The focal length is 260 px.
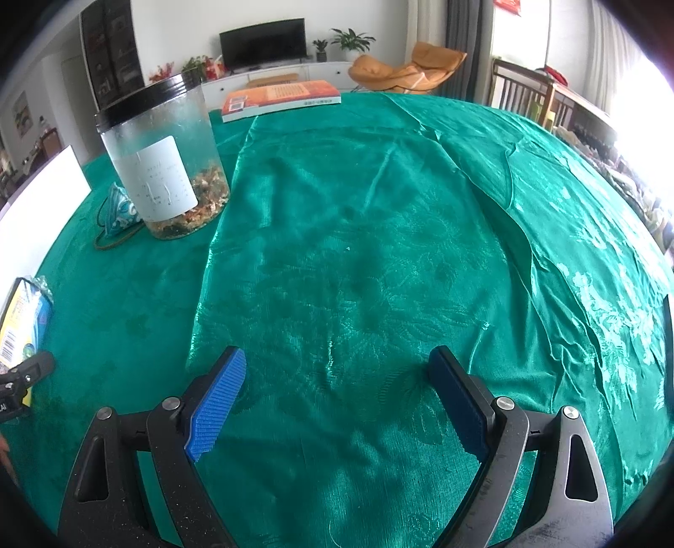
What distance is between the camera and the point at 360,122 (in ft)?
0.99

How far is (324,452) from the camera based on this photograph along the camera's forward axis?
0.292ft

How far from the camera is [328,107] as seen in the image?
0.35 metres

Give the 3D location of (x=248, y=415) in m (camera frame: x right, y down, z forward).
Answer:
(-0.037, 0.060, 0.099)

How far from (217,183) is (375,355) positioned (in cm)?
16.6

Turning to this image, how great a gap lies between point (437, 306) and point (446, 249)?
4.4 cm

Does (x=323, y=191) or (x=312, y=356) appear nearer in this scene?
(x=312, y=356)

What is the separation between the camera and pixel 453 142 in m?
0.26

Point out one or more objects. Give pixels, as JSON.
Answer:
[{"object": "pack", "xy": [23, 321]}]

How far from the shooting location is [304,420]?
9.8 cm

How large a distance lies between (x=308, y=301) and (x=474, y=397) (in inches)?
3.63

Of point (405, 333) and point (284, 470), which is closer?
point (284, 470)

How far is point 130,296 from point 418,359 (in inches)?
7.26

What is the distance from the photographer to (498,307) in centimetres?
12.5

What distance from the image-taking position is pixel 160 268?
0.15m

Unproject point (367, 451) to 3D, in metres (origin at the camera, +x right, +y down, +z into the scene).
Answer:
(0.014, 0.070, 0.088)

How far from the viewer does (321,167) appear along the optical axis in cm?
22.1

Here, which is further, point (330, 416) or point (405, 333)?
point (405, 333)
